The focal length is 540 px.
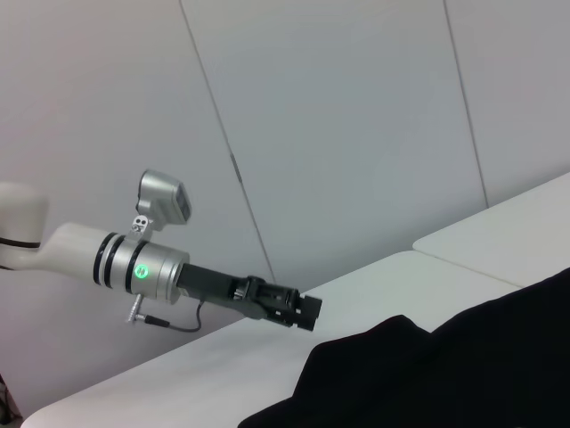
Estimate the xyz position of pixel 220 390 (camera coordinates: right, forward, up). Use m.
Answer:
(-0.079, 0.613, -0.197)

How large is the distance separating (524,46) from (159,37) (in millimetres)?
587

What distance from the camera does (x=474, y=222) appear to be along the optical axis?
2.859 ft

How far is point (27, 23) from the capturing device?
2.259 ft

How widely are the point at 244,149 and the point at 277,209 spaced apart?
0.11 m

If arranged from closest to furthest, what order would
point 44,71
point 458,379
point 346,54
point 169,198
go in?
1. point 458,379
2. point 169,198
3. point 44,71
4. point 346,54

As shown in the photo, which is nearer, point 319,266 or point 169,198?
point 169,198

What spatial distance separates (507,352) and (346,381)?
0.15 meters

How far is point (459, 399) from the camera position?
1.517 ft

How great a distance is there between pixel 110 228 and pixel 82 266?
0.771 feet

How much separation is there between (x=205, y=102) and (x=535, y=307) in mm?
500

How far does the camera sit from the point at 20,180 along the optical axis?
0.72 m

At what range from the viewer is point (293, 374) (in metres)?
0.60

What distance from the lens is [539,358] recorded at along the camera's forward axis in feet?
1.60

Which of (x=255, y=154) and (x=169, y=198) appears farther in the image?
(x=255, y=154)

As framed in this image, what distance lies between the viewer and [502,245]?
2.480ft

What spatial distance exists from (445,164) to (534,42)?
0.25 metres

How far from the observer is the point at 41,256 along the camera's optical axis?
55.2 centimetres

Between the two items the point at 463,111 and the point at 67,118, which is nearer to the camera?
the point at 67,118

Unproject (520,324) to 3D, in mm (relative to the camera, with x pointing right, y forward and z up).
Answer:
(228, 539, -107)

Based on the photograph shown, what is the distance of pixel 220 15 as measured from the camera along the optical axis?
2.473 ft

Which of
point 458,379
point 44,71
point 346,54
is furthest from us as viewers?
point 346,54

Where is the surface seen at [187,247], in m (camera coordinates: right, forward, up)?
(-0.154, 0.812, -0.048)
